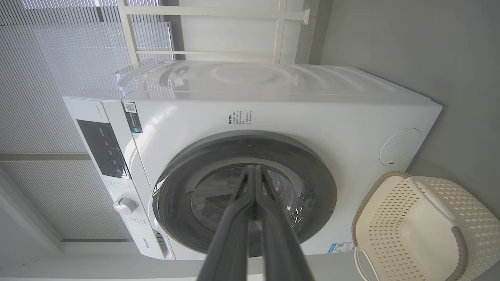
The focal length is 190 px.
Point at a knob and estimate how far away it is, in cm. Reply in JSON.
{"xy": [124, 205], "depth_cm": 50.7}
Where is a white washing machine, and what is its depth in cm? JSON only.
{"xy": [181, 121], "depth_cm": 39.2}
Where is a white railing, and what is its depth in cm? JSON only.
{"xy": [283, 16], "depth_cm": 107.4}
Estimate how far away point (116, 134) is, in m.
0.399
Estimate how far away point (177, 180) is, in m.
0.433
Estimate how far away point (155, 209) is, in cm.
47.0
